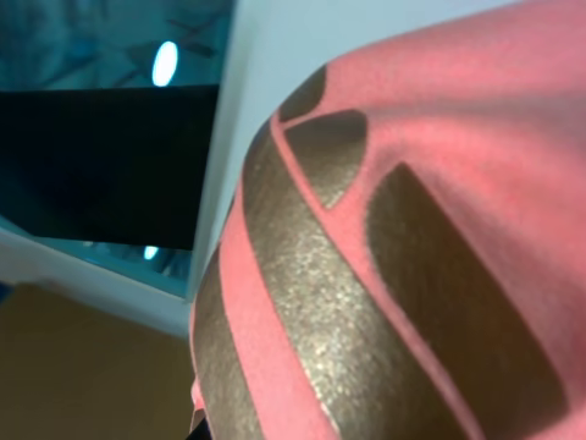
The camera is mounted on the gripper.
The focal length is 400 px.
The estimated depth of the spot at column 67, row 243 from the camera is 50.0 centimeters.
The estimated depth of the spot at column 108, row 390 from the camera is 40.8 centimeters.
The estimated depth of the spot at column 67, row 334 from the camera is 43.7 centimeters.
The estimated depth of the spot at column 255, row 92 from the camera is 27.4 centimeters.
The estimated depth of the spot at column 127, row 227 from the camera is 45.7 centimeters.
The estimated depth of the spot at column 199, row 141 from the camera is 35.7 centimeters.
